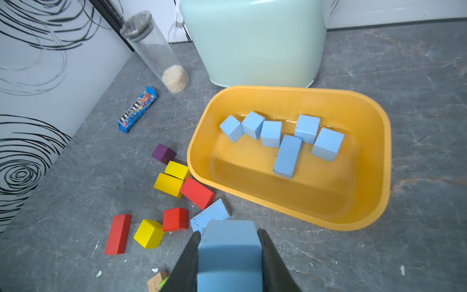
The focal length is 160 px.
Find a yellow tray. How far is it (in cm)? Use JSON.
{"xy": [303, 217], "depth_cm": 16.9}
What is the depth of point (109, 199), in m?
0.350
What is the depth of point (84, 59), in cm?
55.1
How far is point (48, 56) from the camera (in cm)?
48.1
